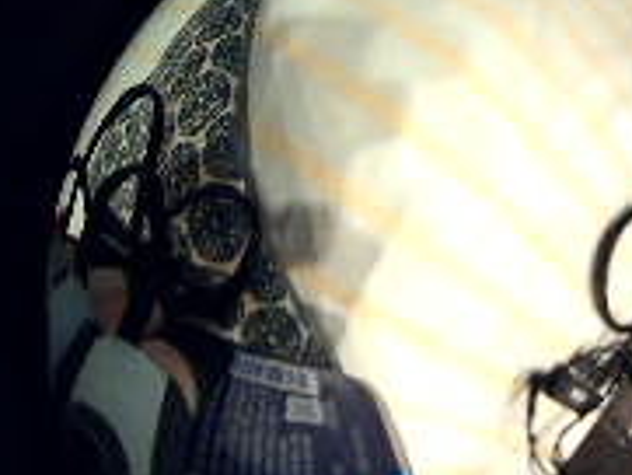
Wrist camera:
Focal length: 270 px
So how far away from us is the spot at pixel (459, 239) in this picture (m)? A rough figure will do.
That's 0.18 m.
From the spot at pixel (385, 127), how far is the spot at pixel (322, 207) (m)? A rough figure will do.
Around 0.07 m, point to point.
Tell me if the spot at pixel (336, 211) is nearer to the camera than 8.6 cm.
no
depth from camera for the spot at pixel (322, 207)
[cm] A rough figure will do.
21 cm, roughly.
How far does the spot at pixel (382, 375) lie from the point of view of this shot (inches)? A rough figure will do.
Somewhere near 8 in.
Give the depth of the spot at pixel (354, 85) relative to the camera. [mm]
Maybe 197 mm.
